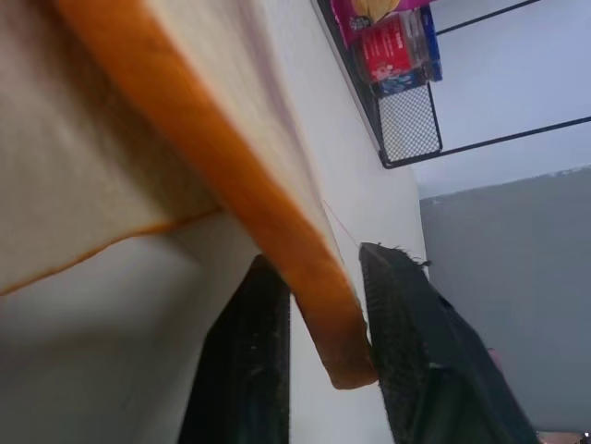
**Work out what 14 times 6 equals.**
14 times 6 equals 84.

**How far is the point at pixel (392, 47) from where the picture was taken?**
Looking through the camera, the point at pixel (392, 47) is about 14.2 inches away.

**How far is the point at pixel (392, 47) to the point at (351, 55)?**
Going straight from the point at pixel (392, 47) to the point at (351, 55) covers 1.6 inches.

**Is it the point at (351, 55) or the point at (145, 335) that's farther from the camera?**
From the camera's viewpoint, the farther of the point at (351, 55) and the point at (145, 335) is the point at (351, 55).

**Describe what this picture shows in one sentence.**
A gripper with two dark fingers is at the orange edge of a piece of pale cloth above a pale surface, with a black wire rack holding packaged items in the background.

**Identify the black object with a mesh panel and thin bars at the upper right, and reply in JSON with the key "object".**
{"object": "metal wire rack"}

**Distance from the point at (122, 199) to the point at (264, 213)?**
The Euclidean distance from the point at (264, 213) to the point at (122, 199) measures 1.3 inches.

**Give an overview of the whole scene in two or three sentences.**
A pale cloth with orange edging hangs across the left and middle of the view, its edge reaching down between two dark gripper fingers. Beneath it is a plain pale surface. At the upper right, a black metal rack holds some colourful packages, with white and grey areas beyond it.

